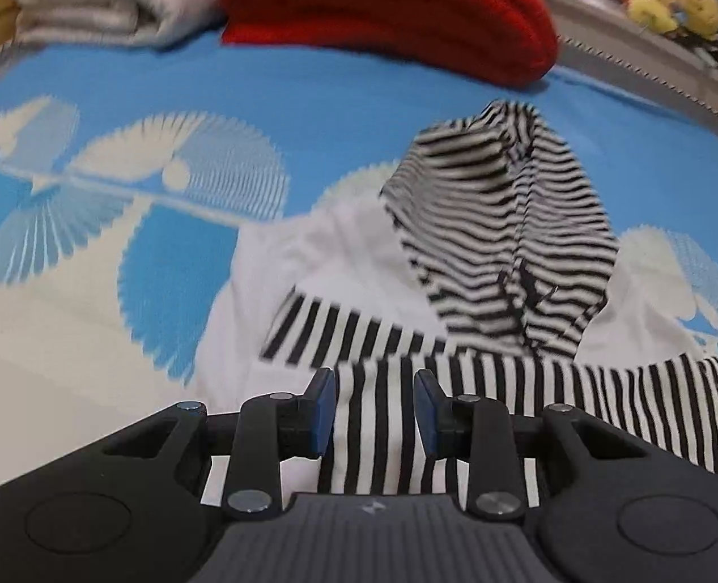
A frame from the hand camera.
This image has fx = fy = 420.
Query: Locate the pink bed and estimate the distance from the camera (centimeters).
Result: I can't find the pink bed in this picture.
Query: Can you tell how far the striped hoodie at pixel <509, 262> is from the camera?
Result: about 34.9 cm
